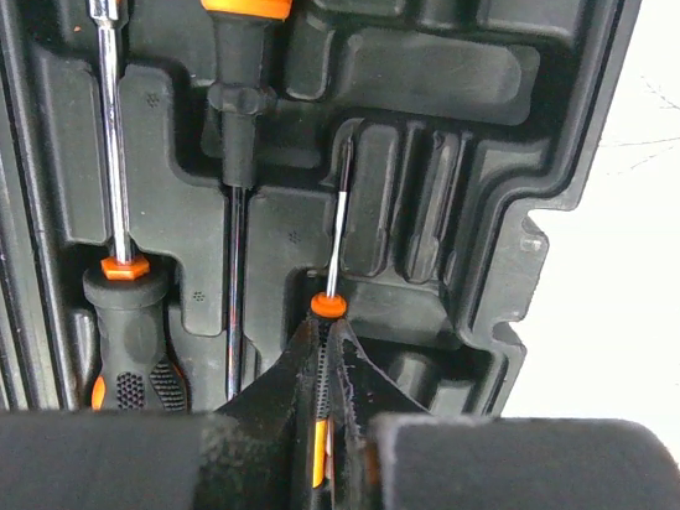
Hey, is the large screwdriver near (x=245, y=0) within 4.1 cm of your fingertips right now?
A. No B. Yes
A
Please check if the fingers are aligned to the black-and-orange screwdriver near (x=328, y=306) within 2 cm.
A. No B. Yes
B
